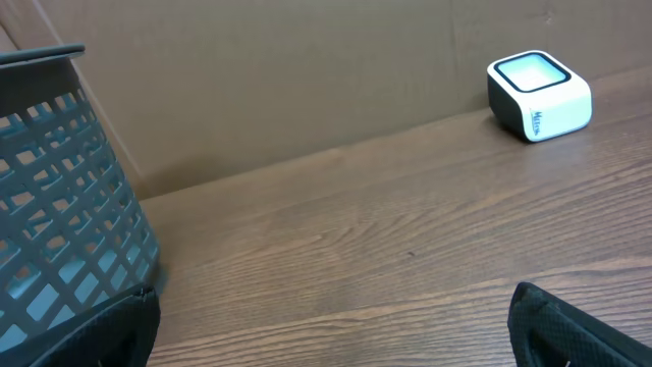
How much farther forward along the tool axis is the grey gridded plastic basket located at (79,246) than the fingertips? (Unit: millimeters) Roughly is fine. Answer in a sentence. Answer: The forward distance from the fingertips along the tool axis to the grey gridded plastic basket located at (79,246) is 156 mm.
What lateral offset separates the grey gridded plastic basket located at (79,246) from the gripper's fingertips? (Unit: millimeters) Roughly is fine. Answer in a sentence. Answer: The lateral move that lines the hand up with the grey gridded plastic basket located at (79,246) is 211 mm left.
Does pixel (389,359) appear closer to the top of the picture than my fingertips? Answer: No.
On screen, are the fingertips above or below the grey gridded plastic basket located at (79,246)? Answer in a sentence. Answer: The fingertips appear below the grey gridded plastic basket located at (79,246) in the picture.
